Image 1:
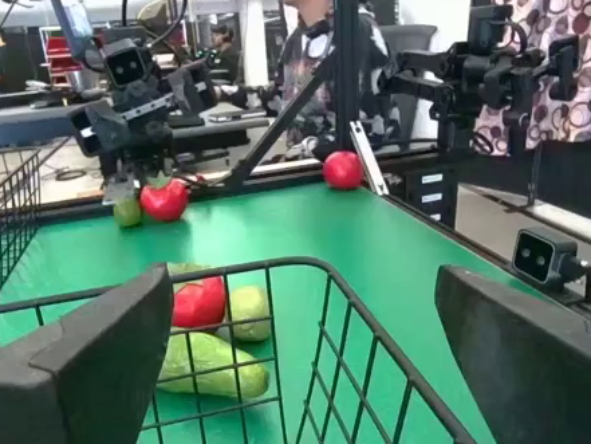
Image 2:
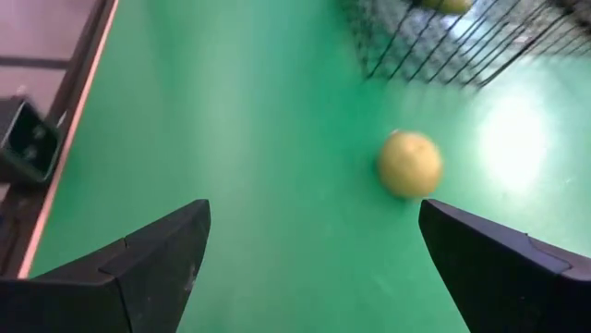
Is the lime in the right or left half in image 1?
left
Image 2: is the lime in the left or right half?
right
